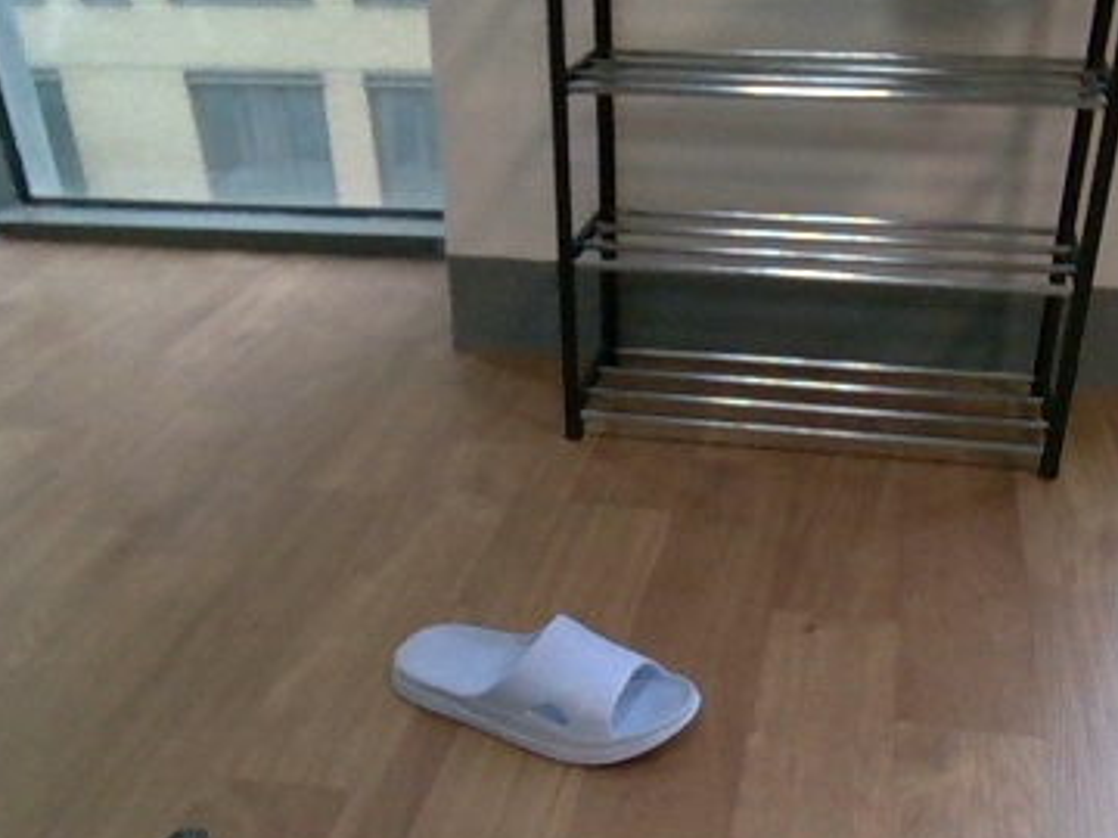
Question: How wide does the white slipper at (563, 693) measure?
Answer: Something like 10.0 centimeters.

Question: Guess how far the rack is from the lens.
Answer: Roughly 144.6 centimeters from the viewpoint.

